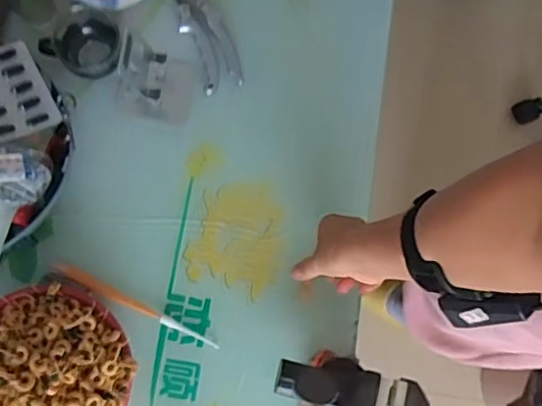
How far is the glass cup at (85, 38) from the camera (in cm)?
69.7
